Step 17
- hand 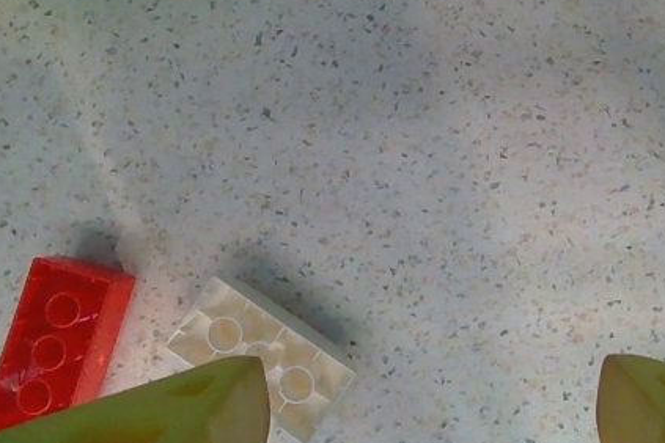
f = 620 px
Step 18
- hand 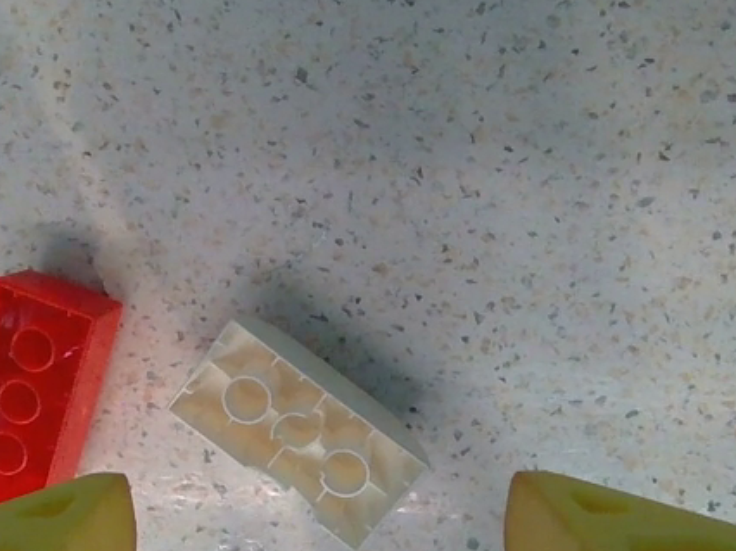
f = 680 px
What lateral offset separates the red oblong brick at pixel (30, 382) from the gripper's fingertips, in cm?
7.8 to the left
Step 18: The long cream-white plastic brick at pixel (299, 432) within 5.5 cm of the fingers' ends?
No
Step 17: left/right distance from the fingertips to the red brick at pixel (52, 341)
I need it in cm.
13.8 to the left
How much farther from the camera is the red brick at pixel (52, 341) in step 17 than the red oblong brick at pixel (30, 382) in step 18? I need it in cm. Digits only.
3.8
